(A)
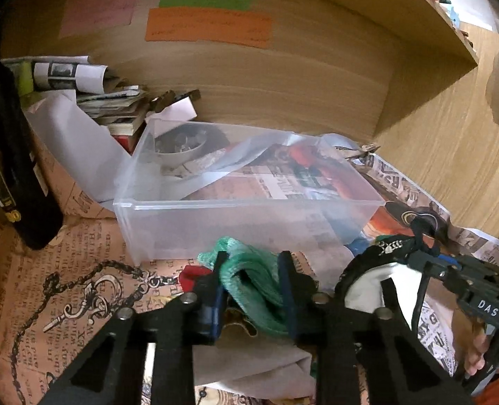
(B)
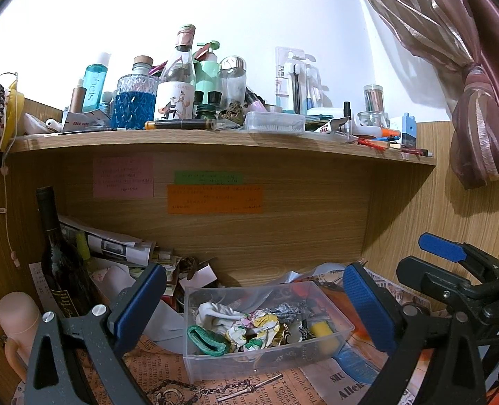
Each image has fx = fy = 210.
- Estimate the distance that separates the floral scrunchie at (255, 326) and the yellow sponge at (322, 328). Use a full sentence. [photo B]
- As the crow flies, the floral scrunchie at (255, 326) to the yellow sponge at (322, 328) is 5 inches.
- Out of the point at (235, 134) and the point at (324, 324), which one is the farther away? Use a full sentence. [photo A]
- Of the point at (235, 134) and the point at (324, 324), the more remote from the camera is the point at (235, 134).
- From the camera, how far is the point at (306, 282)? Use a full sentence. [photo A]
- The camera is separated from the point at (306, 282) by 4 inches.
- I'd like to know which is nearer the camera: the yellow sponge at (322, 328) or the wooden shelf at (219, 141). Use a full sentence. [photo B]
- Of the wooden shelf at (219, 141) and the yellow sponge at (322, 328), the one nearer the lens is the wooden shelf.
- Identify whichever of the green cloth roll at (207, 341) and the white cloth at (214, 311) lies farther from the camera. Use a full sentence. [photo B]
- Out of the green cloth roll at (207, 341) and the white cloth at (214, 311), the one further from the camera is the white cloth.
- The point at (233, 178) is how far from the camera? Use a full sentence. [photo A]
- The distance between the lens and the point at (233, 178) is 12 inches.
